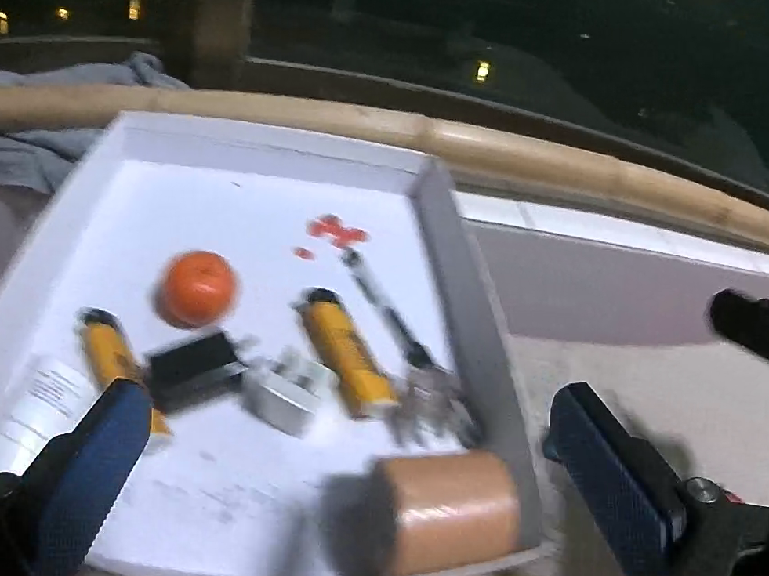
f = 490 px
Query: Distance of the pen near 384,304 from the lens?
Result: approximately 29.3 cm
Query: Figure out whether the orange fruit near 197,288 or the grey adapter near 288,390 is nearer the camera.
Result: the grey adapter
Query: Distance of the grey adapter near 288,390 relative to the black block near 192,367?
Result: approximately 4.6 cm
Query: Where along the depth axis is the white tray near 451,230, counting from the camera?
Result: approximately 32.4 cm
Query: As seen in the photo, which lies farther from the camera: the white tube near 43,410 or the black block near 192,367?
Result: the black block
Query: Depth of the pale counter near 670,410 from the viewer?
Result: approximately 26.4 cm
